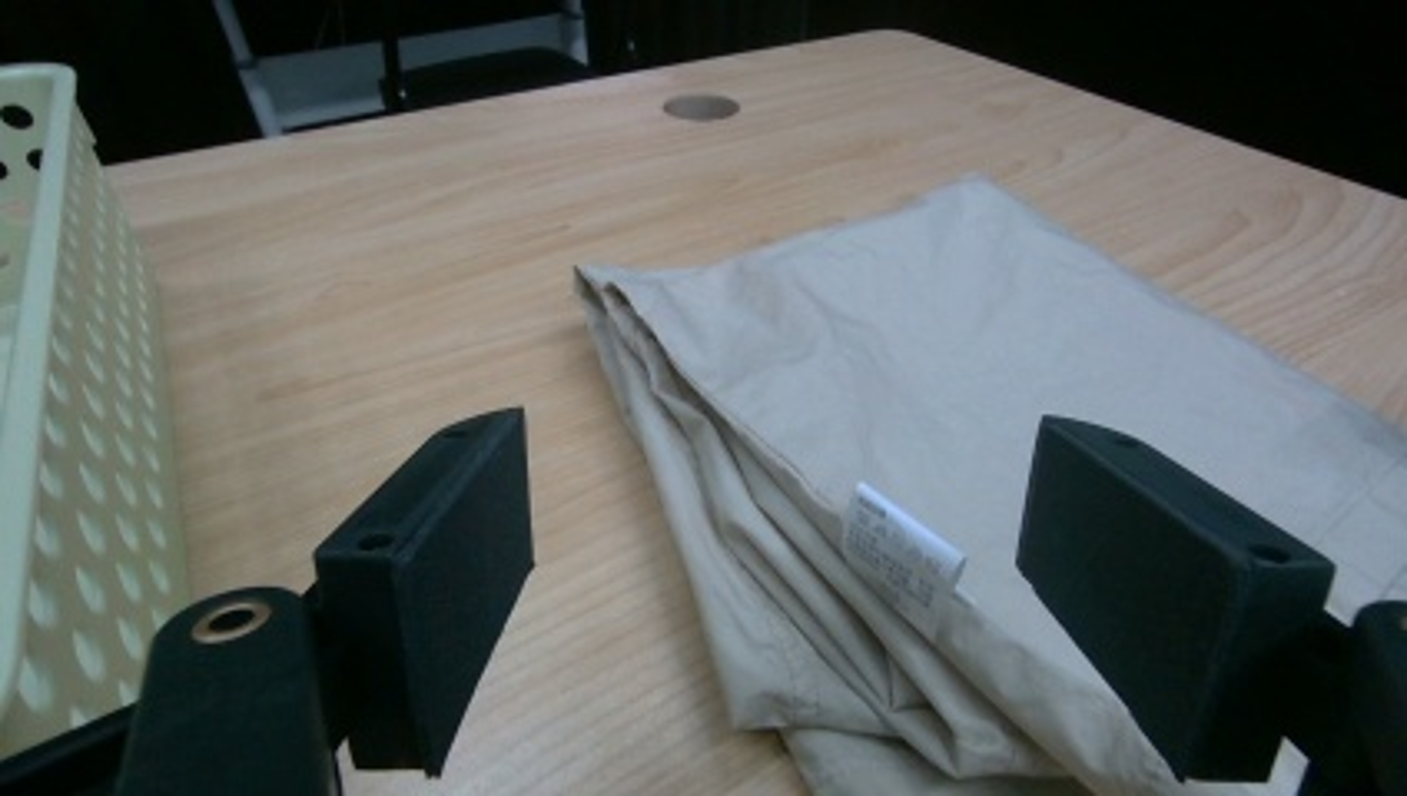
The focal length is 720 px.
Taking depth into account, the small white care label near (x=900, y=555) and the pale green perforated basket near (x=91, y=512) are 0.16 metres apart.
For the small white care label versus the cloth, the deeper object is the cloth.
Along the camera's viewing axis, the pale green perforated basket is 0.14 metres out.
